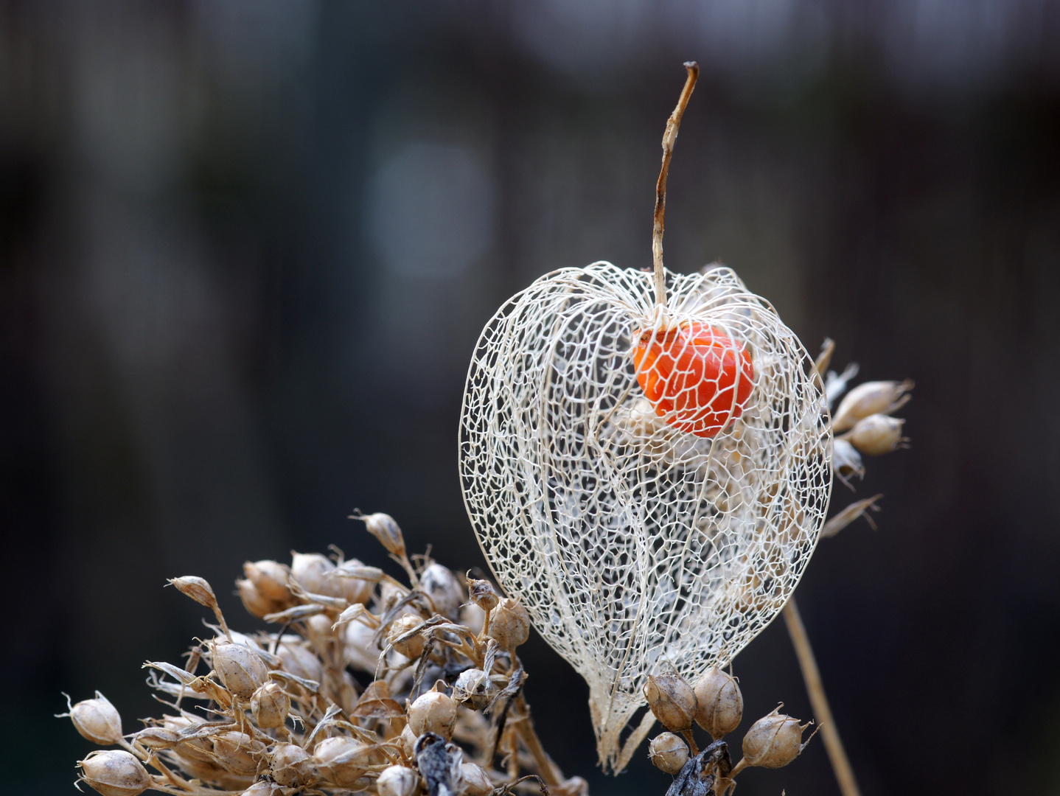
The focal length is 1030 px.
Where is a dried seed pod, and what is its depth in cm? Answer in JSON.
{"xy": [870, 402], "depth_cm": 13.0}
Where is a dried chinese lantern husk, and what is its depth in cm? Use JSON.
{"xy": [638, 483], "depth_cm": 10.2}
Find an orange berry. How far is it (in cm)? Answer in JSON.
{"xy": [694, 376], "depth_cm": 10.2}
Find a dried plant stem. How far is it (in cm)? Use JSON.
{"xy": [663, 177], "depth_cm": 9.9}
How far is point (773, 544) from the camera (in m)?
0.103
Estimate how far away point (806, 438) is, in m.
0.105
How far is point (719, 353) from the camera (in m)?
0.104
